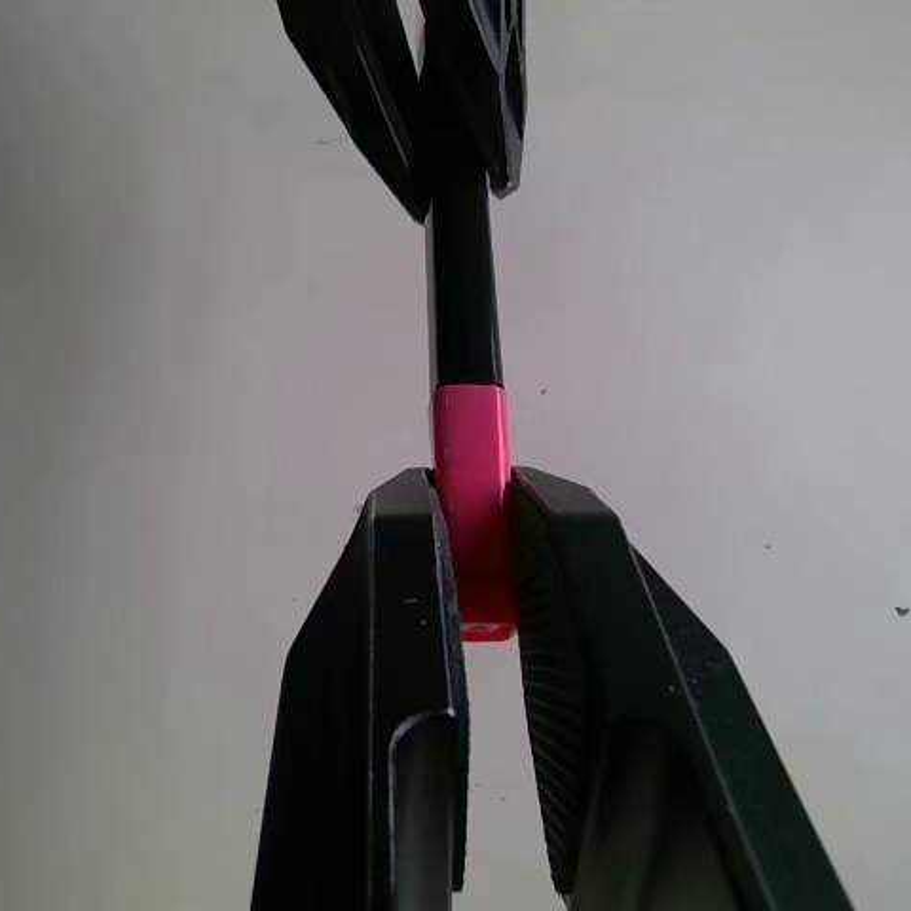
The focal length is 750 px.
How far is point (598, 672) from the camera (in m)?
0.061
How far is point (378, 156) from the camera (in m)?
0.113
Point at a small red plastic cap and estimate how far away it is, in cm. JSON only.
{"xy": [471, 435], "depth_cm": 10.0}
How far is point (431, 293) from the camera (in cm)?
11.0
